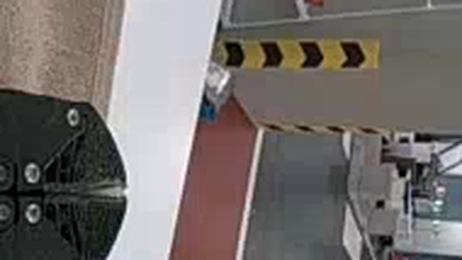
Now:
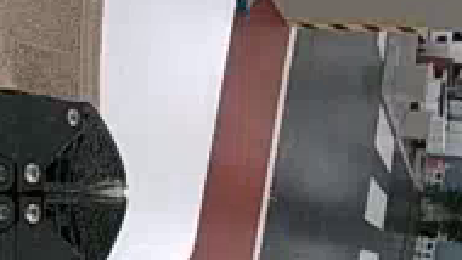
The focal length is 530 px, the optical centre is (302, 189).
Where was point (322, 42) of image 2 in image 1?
[288, 143]
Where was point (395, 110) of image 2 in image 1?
[361, 208]
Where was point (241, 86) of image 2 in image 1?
[209, 184]
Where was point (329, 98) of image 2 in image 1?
[296, 196]
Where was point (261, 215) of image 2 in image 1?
out of view
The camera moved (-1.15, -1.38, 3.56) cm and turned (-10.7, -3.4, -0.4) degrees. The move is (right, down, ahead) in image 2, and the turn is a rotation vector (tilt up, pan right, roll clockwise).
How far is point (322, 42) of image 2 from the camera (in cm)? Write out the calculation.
In image 1: (288, 143)
Lens distortion: small
Corrected for the turn = (288, 143) rotated by (10.7, 3.4, 0.4) degrees = (320, 40)
Shift in x = 320 − 322 = -2 px, too small to triangulate
Estimated depth ≈ 391.5 cm
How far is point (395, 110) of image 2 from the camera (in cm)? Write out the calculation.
In image 1: (361, 208)
Lens distortion: small
Corrected for the turn = (361, 208) rotated by (10.7, 3.4, 0.4) degrees = (394, 109)
Shift in x = 394 − 395 = -1 px, too small to triangulate
Estimated depth ≈ 762.7 cm
